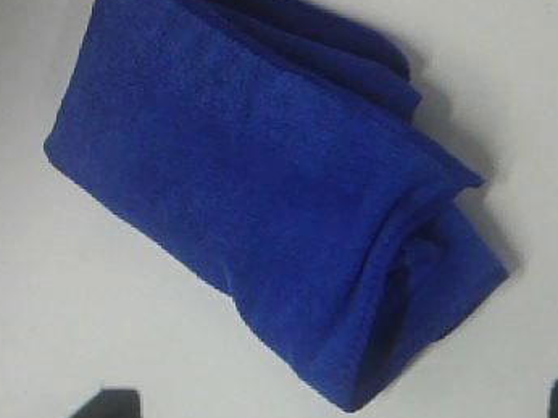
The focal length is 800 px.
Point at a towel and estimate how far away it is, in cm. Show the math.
Position in the image: (234, 115)
Opposite edges: (182, 260), (378, 33)
Size in pixels = √((378 − 182)² + (260 − 33)²) = 300 px
Actual size ≈ 11.7 cm
Distance = focal length × actual size ÷ size in pixels = 800 × 11.7 ÷ 300 = 31.2 cm
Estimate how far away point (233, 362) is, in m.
0.367
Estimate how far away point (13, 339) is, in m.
0.415
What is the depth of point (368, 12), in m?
0.326
